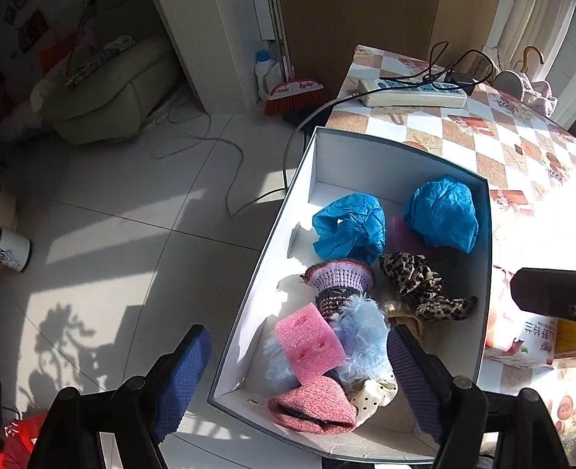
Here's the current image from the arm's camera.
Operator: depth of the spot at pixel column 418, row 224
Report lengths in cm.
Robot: 25.3
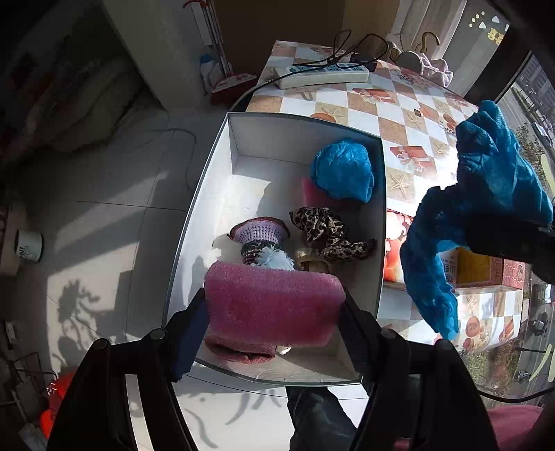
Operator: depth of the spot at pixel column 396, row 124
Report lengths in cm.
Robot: 34.8
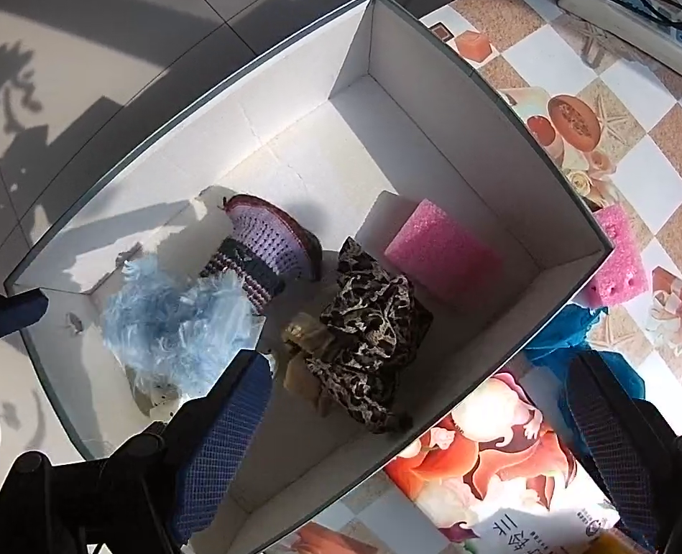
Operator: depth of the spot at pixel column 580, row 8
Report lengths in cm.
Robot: 30.1
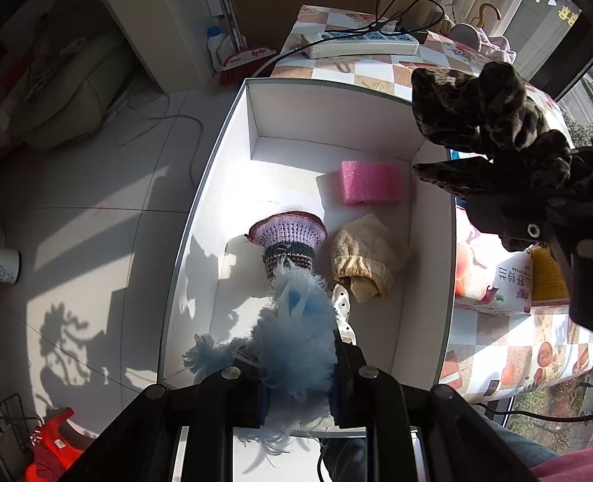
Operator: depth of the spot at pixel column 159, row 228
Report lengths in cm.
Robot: 88.1
